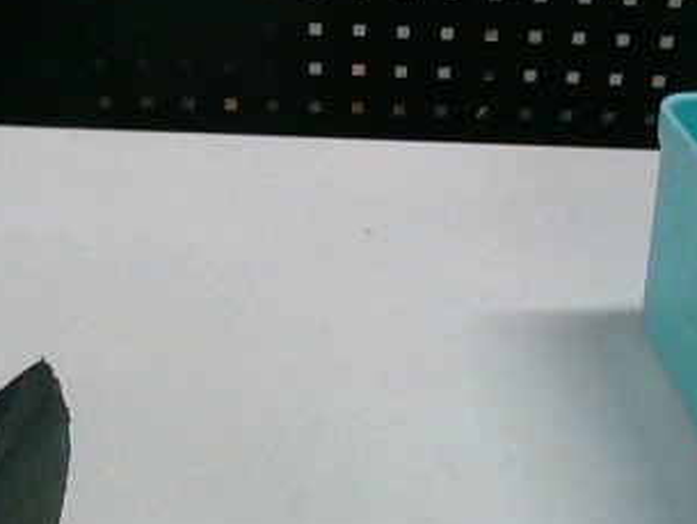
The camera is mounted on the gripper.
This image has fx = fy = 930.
farther from camera (the surface at 364,124 vs the surface at 597,314): the surface at 364,124
depth to the surface at 567,479: 32.9 centimeters
depth at the surface at 430,296: 40.5 centimeters
the surface at 451,435-the surface at 627,24 closer to camera: the surface at 451,435
the surface at 65,42 z-depth: 78.0 centimeters
